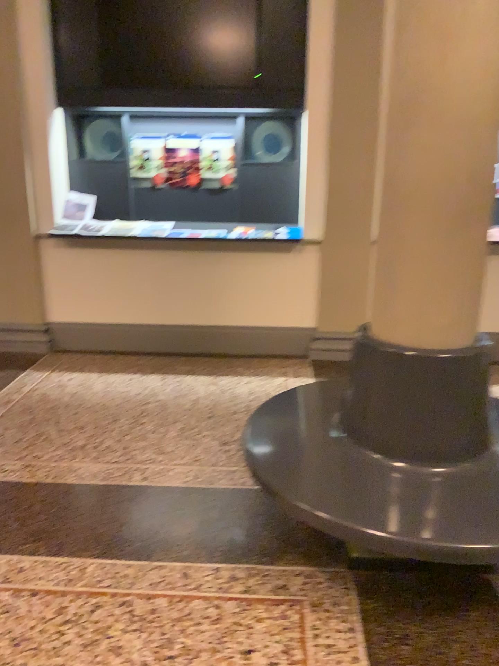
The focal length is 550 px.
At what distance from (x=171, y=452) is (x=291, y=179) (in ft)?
8.74

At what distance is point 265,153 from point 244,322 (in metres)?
1.45

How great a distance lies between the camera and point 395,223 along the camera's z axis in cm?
190

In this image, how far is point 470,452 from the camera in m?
2.04

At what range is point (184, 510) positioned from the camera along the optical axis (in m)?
2.45

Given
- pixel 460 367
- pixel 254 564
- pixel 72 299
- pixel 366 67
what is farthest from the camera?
pixel 72 299

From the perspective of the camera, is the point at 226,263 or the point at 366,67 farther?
the point at 226,263

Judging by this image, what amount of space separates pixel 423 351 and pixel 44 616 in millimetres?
1591

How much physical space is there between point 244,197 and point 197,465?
8.49ft

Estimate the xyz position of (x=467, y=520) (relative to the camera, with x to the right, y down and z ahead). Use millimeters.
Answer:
(676, 599, 1703)

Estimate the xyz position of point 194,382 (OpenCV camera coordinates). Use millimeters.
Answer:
(-385, 407, 3969)

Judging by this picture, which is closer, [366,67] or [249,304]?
[366,67]

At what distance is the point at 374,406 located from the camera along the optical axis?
2.02 metres

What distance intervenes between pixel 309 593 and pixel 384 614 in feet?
0.87

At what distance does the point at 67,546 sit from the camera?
87.0 inches

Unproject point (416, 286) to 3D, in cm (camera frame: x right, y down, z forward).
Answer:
(59, -14, 194)

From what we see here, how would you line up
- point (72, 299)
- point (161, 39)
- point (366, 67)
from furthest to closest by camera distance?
point (72, 299), point (161, 39), point (366, 67)

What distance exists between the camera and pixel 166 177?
4.67 meters

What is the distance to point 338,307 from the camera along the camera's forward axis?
4.49 metres

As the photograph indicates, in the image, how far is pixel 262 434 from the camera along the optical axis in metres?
2.25

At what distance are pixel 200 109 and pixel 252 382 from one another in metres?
2.22

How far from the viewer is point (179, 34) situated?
14.0 ft

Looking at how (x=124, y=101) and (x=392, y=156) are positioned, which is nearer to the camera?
(x=392, y=156)
